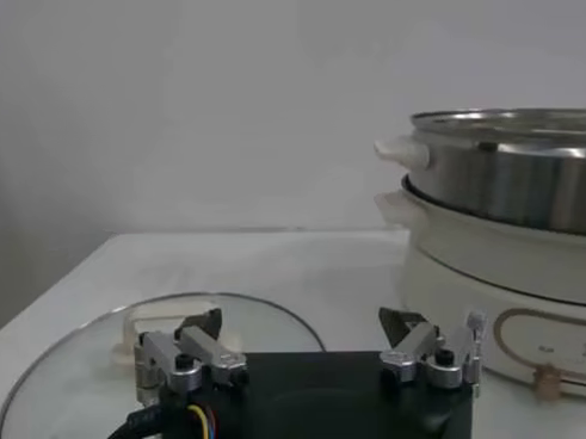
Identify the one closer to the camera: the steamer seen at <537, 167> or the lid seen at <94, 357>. steamer
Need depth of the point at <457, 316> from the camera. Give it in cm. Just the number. 35.8
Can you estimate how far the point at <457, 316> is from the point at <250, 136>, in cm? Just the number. 45.1
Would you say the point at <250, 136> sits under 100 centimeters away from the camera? Yes.
